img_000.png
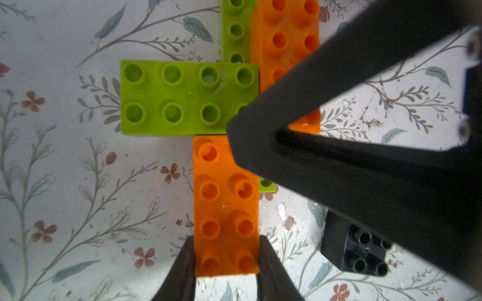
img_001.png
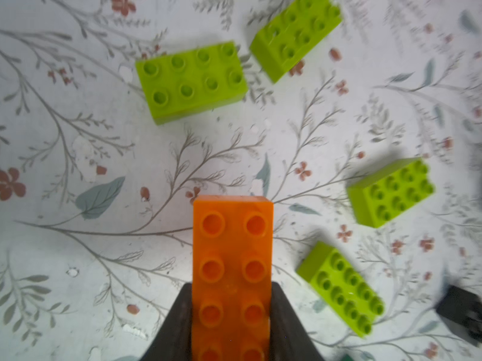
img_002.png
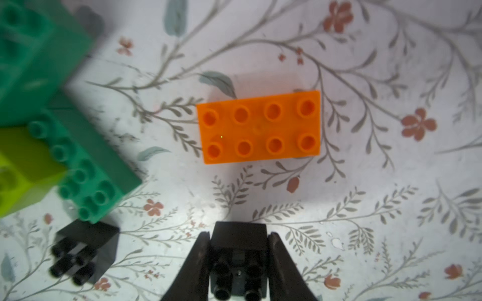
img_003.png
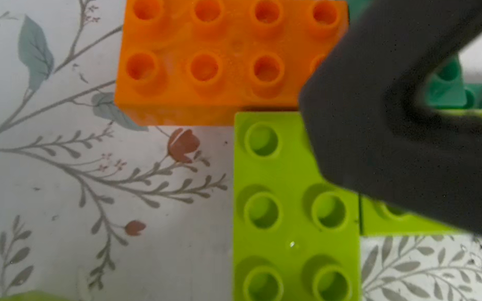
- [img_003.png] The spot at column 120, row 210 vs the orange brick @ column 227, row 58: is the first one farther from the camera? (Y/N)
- Y
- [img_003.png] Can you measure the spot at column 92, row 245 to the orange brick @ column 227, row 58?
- Around 72 millimetres.
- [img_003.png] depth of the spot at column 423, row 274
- Close to 110 millimetres.
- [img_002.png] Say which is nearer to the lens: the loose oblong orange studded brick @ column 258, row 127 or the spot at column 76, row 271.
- The loose oblong orange studded brick @ column 258, row 127 is in front.
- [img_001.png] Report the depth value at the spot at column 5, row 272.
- Maybe 110 millimetres.
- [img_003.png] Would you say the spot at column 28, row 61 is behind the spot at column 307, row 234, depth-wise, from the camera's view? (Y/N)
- Y
